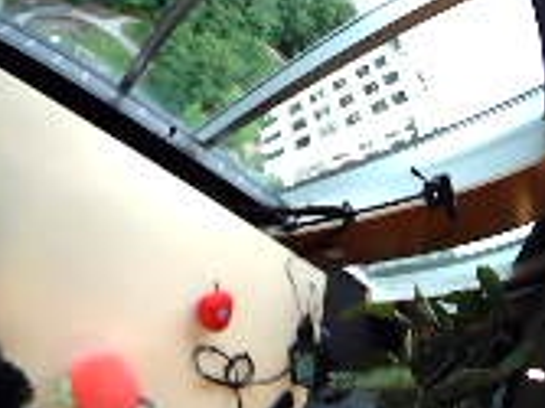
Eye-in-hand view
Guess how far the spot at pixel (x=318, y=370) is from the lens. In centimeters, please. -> About 67.1 centimeters.
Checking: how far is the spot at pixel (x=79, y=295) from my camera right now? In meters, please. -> About 0.311 meters.
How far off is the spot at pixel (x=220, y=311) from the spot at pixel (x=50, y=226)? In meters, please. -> About 0.357 meters.
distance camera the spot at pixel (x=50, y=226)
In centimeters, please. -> About 30.0 centimeters.
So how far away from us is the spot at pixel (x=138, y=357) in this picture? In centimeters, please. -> About 36.3 centimeters.
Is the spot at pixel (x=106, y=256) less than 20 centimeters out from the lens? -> No.
